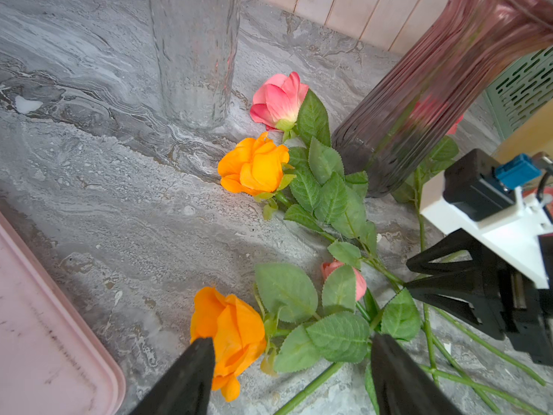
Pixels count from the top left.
whats the distance to the green flower stem @ (330, 371) from the gripper fingers
148 millimetres away.
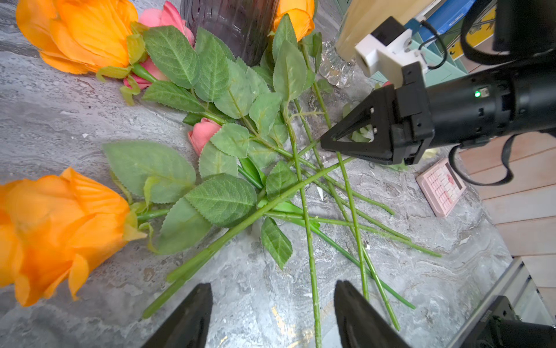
whats the distance to the pink case @ (443, 186) from the gripper fingers
439 millimetres away.
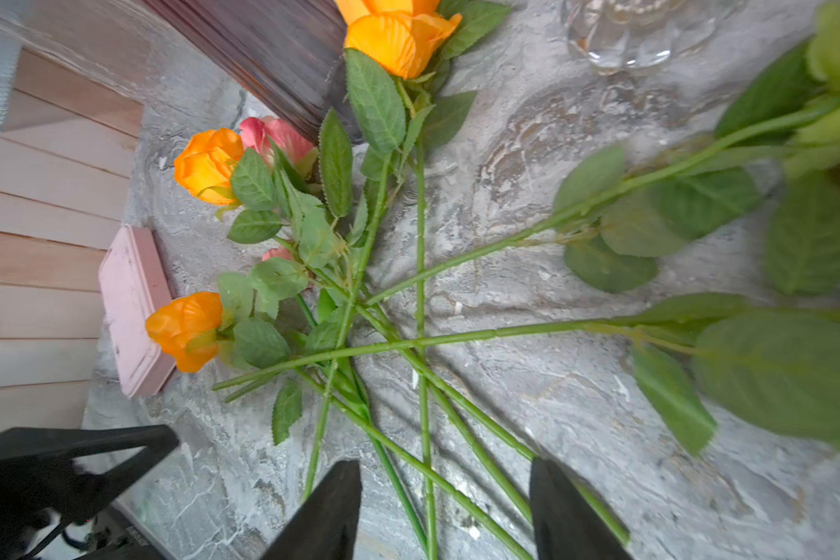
whats the distance to the green flower stem @ (803, 117) from the gripper fingers
188 millimetres away.
